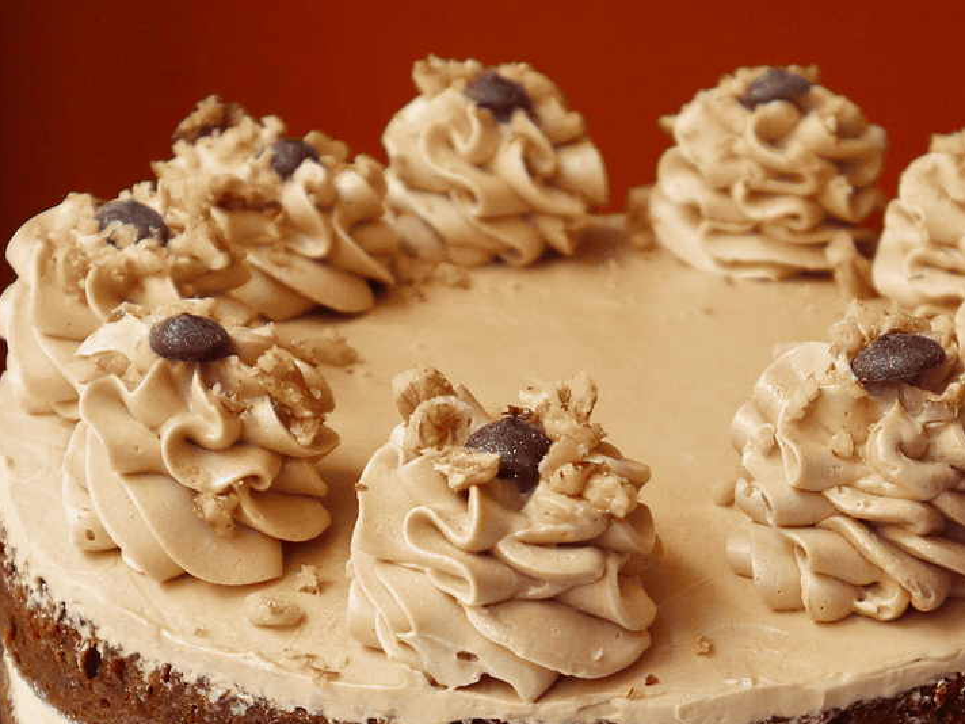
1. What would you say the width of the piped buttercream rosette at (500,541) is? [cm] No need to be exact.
5 cm.
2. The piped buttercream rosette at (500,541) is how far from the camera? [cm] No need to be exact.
50 cm.
